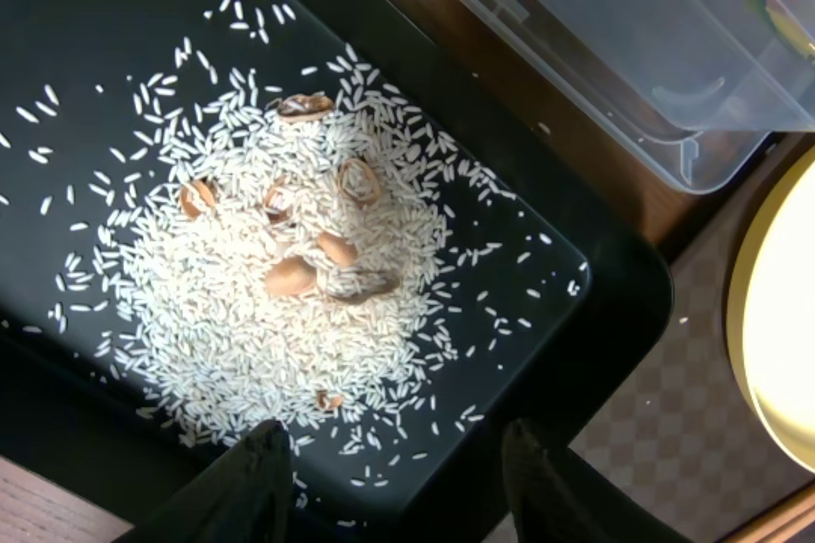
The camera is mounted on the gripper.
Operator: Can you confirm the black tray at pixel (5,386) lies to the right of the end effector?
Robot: no
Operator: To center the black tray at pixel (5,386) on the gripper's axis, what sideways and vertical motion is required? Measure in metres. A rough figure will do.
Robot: left 0.14 metres; down 0.04 metres
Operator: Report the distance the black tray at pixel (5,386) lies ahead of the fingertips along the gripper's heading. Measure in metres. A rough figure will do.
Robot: 0.06 metres
